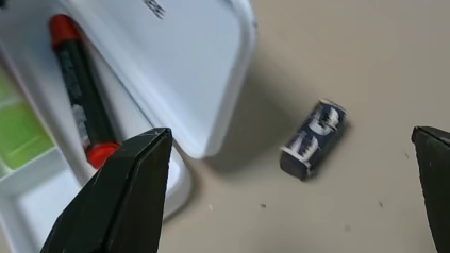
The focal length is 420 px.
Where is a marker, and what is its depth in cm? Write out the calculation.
Pixel: (97, 134)
Opposite edges: (69, 94), (96, 86)
Apparent size = √((96 − 69)² + (94 − 86)²) = 28 px
Real size ≈ 1.6 cm
Distance = focal length × real size / apparent size = 420 × 1.6 / 28 = 24.0 cm
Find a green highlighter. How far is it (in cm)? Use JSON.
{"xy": [18, 137], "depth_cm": 22.8}
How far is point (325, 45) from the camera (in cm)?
26.6
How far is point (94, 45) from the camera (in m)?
0.27
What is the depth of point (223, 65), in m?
0.18
